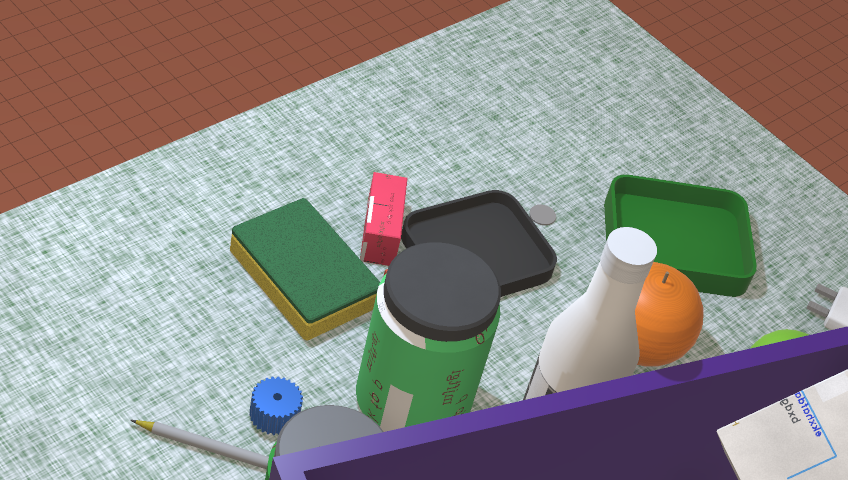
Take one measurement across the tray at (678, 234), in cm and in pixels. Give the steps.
Actual span ≈ 12.0 cm
Opposite edges: (605, 224), (753, 246)
Apparent span = sqrt((753 - 605)^2 + (246 - 224)^2) = 150 px
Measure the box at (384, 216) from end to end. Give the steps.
Actual span ≈ 7.2 cm
Opposite edges: (378, 263), (390, 175)
Apparent span = sqrt((390 - 378)^2 + (263 - 175)^2) = 89 px
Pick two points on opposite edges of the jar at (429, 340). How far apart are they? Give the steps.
Actual span ≈ 8.0 cm
Opposite edges: (369, 326), (488, 354)
Apparent span = sqrt((488 - 369)^2 + (354 - 326)^2) = 122 px
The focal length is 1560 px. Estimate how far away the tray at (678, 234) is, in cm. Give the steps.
Depth = focal length * actual span / apparent span = 1560 * 12.0 / 150 = 124.8 cm
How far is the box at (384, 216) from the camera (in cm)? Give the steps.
Depth = focal length * actual span / apparent span = 1560 * 7.2 / 89 = 126.2 cm
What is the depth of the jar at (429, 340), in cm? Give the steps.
Depth = focal length * actual span / apparent span = 1560 * 8.0 / 122 = 102.3 cm
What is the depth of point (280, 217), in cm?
116.7
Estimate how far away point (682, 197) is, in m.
1.283
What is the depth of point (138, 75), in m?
2.603
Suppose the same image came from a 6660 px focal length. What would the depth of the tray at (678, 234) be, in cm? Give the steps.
Depth = focal length * actual span / apparent span = 6660 * 12.0 / 150 = 532.8 cm
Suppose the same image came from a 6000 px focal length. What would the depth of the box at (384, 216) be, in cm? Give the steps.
Depth = focal length * actual span / apparent span = 6000 * 7.2 / 89 = 485.4 cm
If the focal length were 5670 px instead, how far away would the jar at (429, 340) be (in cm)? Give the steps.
Depth = focal length * actual span / apparent span = 5670 * 8.0 / 122 = 371.8 cm
